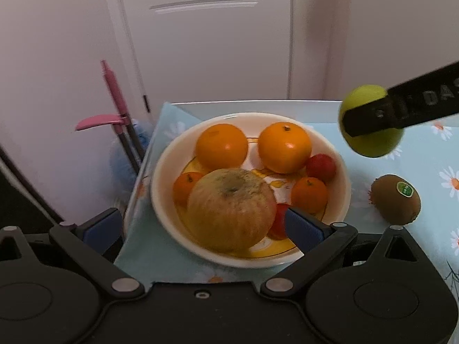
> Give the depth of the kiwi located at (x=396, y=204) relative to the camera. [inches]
The kiwi located at (x=396, y=204) sits about 8.2 in away.
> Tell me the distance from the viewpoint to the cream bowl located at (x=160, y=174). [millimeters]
About 272 mm from the camera.
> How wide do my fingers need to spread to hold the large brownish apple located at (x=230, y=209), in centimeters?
My estimate is 7.3 cm.
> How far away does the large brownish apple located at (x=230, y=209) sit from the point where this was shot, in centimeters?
Roughly 18.9 cm from the viewpoint.
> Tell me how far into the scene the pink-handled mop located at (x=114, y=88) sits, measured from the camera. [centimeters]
45.6 cm from the camera.
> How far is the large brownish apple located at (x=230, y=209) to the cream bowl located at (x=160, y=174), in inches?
Just about 4.2 in.
